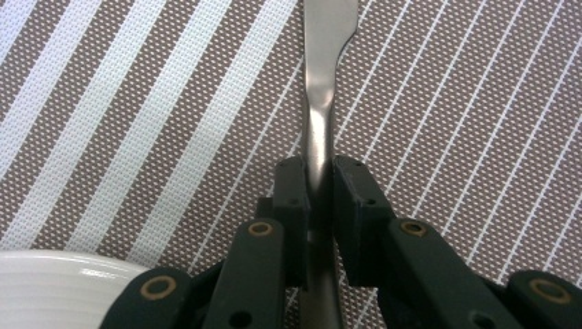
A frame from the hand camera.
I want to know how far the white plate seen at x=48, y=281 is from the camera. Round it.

The camera is separated from the white plate seen at x=48, y=281 by 8 cm.

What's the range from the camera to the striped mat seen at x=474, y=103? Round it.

The estimated depth of the striped mat seen at x=474, y=103 from the camera is 11 cm.

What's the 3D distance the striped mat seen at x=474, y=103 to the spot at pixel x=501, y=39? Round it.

The segment joining the striped mat seen at x=474, y=103 and the spot at pixel x=501, y=39 has a length of 3 cm.

